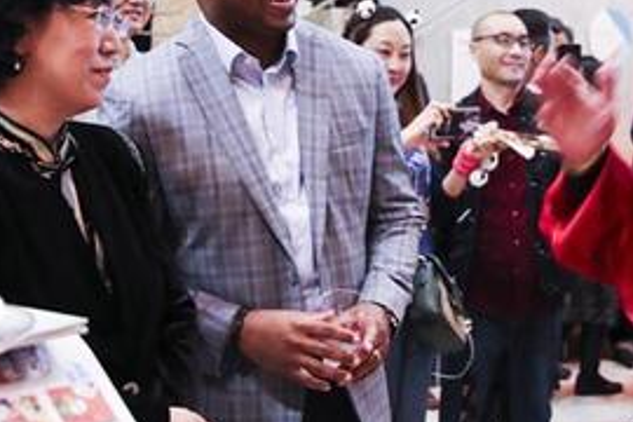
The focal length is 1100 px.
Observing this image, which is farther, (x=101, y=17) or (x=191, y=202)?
(x=191, y=202)

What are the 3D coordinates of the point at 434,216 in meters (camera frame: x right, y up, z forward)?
(0.43, -0.02, 3.98)

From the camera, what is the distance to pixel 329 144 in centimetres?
229

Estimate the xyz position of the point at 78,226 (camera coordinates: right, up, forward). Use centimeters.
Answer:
(-38, -2, 181)

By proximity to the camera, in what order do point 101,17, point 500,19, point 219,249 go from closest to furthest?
1. point 101,17
2. point 219,249
3. point 500,19

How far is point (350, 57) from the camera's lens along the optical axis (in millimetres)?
2390

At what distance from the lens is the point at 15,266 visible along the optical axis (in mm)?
1706

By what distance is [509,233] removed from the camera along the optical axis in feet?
12.9

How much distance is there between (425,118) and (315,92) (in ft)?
5.05

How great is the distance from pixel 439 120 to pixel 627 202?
1.83m

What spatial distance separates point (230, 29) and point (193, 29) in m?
0.08

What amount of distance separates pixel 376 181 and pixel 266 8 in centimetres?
46

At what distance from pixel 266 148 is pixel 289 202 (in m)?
0.12

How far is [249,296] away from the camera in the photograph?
219cm

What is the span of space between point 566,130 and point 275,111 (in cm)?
65

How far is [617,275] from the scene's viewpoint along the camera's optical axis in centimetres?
208

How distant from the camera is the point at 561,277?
3.90m

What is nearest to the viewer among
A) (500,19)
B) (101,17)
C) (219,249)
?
(101,17)

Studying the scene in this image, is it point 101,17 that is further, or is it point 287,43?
point 287,43

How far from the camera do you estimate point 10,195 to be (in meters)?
1.74

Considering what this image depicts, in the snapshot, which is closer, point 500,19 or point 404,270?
point 404,270

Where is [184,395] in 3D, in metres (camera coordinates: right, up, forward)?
(-0.26, -0.35, 2.19)

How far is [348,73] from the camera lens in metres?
2.36
